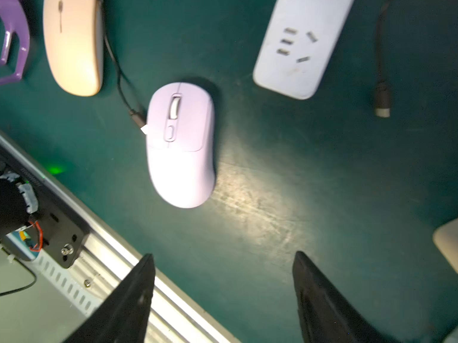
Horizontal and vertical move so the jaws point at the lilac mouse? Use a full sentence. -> The sideways and vertical offset from the gripper's axis to the lilac mouse is 3.7 centimeters to the left and 2.0 centimeters up.
